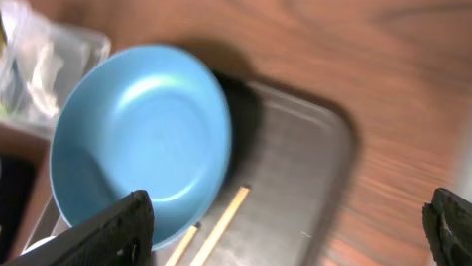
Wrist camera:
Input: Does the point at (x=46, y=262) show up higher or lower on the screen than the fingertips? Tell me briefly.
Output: The point at (x=46, y=262) is lower in the picture.
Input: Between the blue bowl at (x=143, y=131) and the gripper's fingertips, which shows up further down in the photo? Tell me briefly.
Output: In the photo, the gripper's fingertips appear further down.
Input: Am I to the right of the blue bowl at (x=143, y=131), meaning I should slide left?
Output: yes
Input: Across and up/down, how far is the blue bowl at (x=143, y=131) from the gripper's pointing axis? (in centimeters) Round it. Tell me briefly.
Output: Go 16 centimeters left and 11 centimeters down.
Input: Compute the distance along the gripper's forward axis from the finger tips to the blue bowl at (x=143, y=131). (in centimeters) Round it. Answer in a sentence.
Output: The remaining forward travel before the fingers are even with the blue bowl at (x=143, y=131) is 24 centimeters.
